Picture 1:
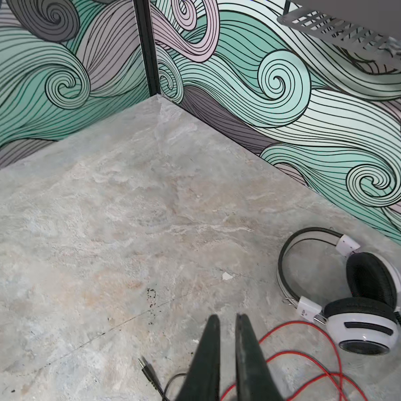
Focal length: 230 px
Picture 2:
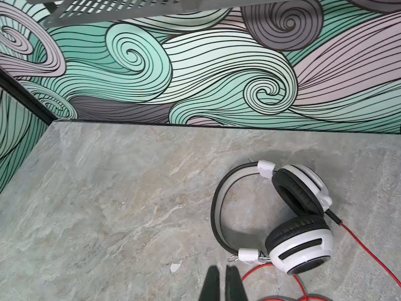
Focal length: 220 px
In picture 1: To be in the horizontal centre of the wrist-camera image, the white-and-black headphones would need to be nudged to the left.
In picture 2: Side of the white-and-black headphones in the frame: right.
